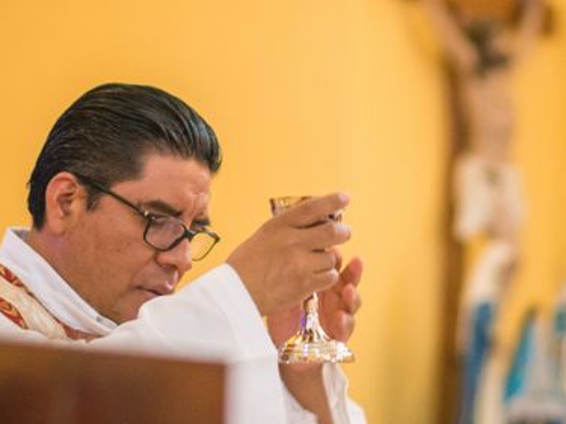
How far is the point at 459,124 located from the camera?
743 cm

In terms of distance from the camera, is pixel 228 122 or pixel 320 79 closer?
pixel 228 122

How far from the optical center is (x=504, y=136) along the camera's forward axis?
7335 millimetres

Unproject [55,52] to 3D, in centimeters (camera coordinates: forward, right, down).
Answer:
(506, -67, -47)

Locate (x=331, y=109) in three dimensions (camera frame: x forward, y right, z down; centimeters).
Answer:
(656, 18, -39)

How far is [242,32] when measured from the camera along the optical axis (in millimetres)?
6396

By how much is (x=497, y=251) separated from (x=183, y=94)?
4.10 m

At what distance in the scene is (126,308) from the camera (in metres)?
2.19

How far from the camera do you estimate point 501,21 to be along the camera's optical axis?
769 cm

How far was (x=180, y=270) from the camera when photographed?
218 cm

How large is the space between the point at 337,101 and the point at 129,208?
446 cm

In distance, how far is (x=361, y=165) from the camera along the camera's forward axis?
6.67 metres

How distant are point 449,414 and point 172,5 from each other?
233cm

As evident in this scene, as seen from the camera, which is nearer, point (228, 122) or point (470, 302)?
point (228, 122)

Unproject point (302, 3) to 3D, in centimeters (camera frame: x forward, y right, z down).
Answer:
(659, 8, -80)

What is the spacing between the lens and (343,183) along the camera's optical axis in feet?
21.3

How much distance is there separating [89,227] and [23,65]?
2.92 meters

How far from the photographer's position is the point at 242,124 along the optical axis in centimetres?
510

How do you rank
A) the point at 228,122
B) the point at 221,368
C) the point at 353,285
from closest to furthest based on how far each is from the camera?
the point at 221,368, the point at 353,285, the point at 228,122

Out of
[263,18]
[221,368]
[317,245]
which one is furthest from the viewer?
[263,18]

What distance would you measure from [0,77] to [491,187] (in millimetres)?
2846

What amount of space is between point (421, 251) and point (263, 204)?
14.2 ft

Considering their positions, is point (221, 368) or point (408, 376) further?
point (408, 376)
